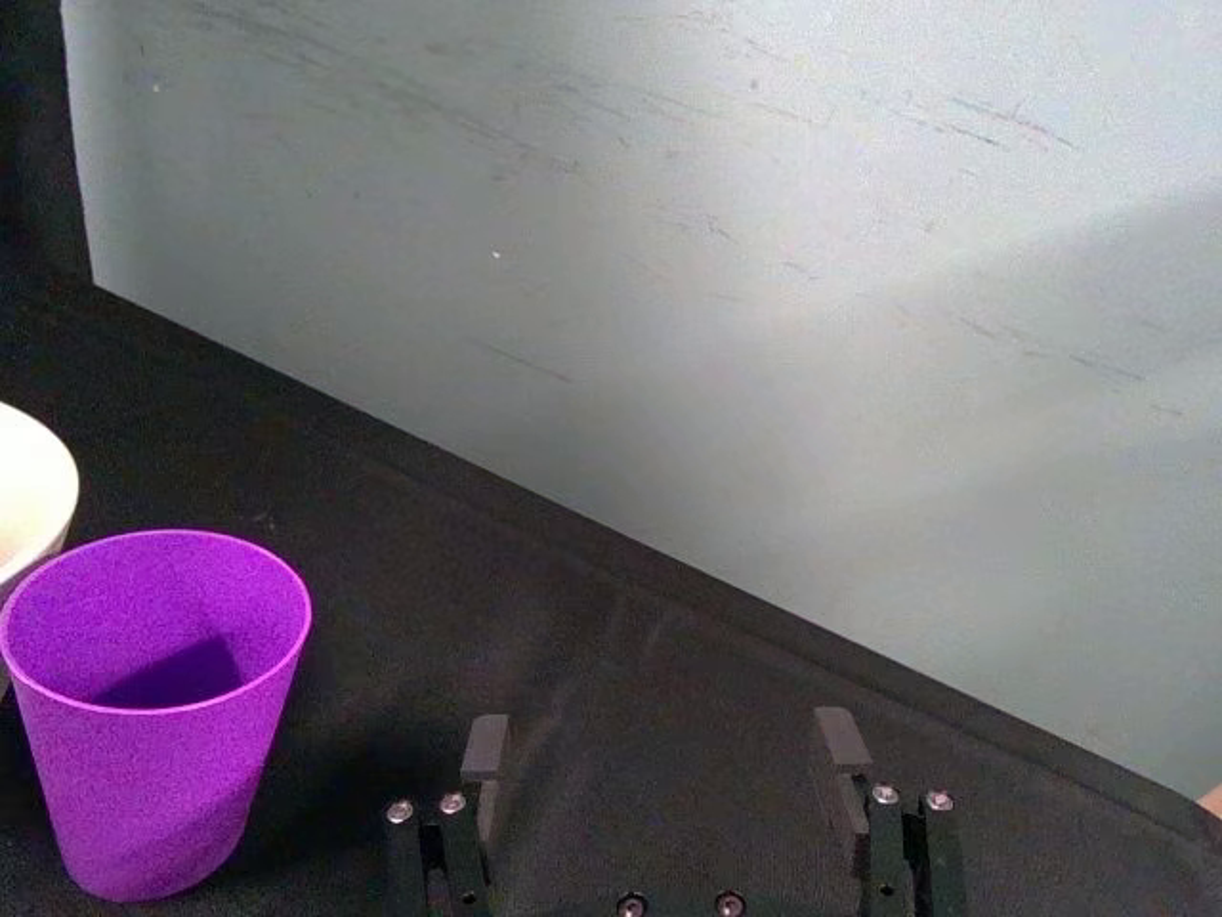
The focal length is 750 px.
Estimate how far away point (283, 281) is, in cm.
79.5
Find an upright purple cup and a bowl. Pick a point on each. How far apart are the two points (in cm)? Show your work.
Upright purple cup: at (153, 715), depth ≈ 15.2 cm
Bowl: at (29, 497), depth ≈ 22.8 cm
Difference in the image plane ≈ 9.4 cm
Depth difference = 22.8 - 15.2 = 7.6 cm
Distance = sqrt(difference in the image plane^2 + depth difference^2) = sqrt(9.4^2 + 7.6^2) = 12.1 cm
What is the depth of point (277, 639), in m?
0.202
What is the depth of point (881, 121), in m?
0.571
